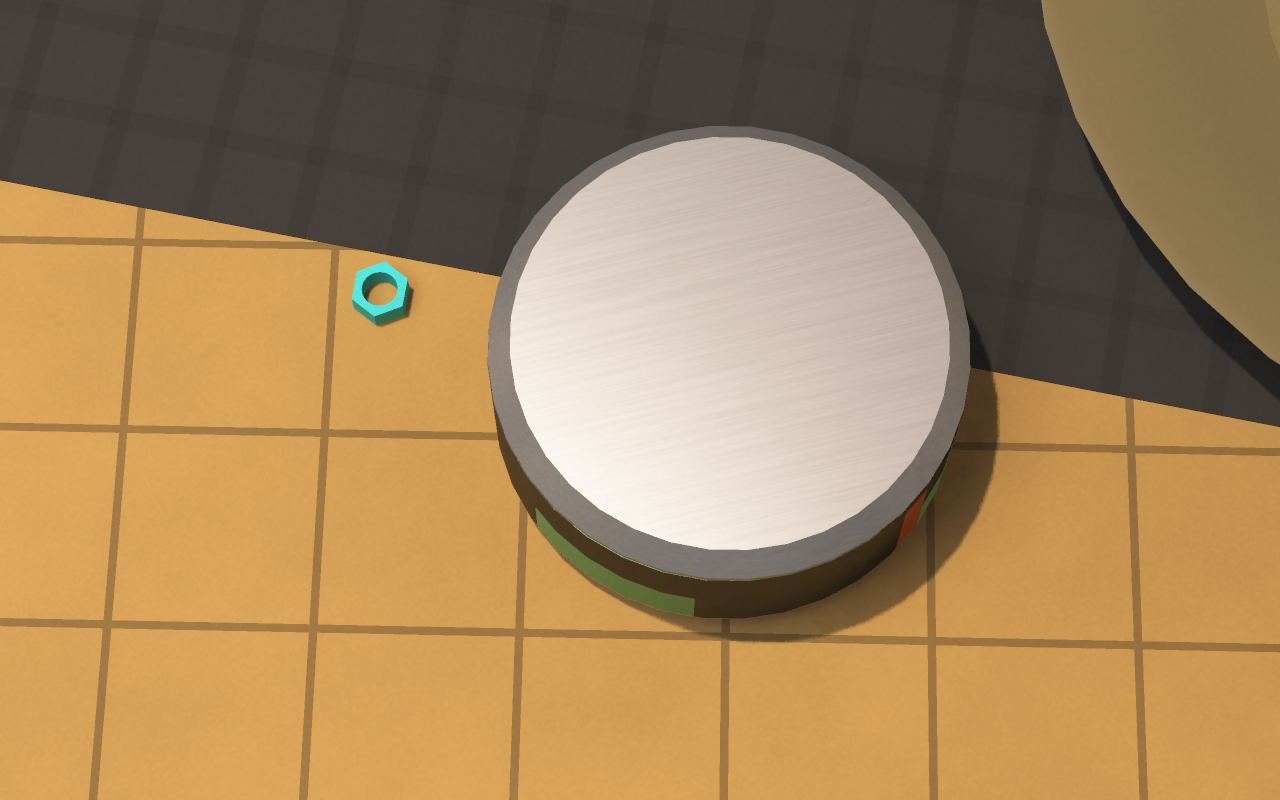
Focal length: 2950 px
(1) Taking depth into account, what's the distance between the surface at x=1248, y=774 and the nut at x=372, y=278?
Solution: The real-world distance between the surface at x=1248, y=774 and the nut at x=372, y=278 is approximately 0.184 metres.
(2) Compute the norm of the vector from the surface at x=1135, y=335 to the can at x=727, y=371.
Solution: The distance of the surface at x=1135, y=335 from the can at x=727, y=371 is about 0.087 metres.
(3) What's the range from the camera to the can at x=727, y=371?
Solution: From the lens, the can at x=727, y=371 is about 0.513 metres away.
